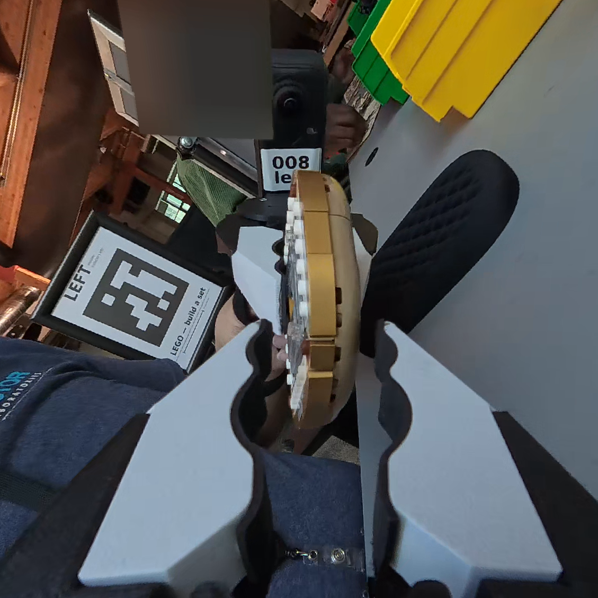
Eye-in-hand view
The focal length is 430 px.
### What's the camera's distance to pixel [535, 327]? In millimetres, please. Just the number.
219

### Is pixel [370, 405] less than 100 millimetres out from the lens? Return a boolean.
false

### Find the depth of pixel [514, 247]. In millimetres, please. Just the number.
270

